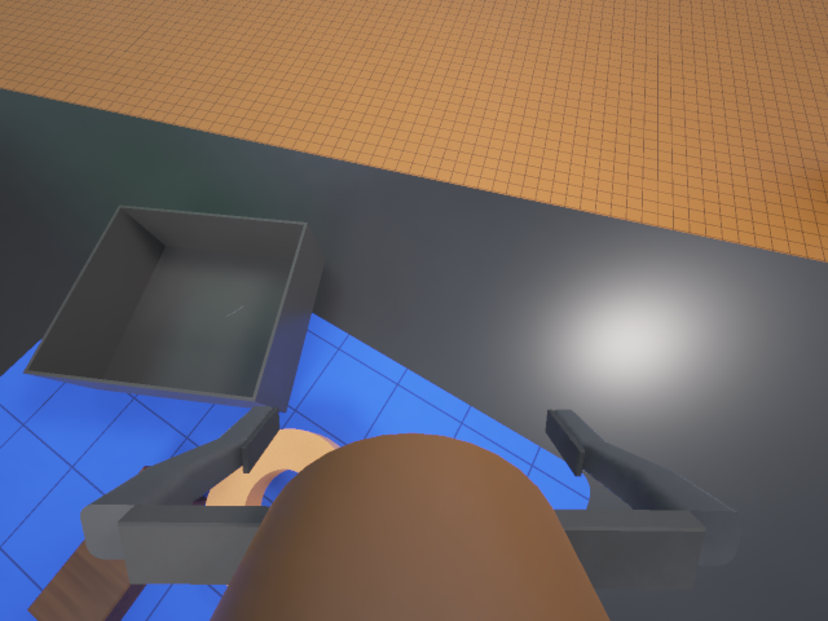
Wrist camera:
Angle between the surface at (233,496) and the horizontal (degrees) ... 0
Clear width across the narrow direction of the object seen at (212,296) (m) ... 0.097
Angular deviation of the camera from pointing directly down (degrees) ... 23
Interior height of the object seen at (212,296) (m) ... 0.039
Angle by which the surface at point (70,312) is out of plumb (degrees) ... 1
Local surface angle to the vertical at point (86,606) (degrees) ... 90
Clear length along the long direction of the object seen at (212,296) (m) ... 0.109
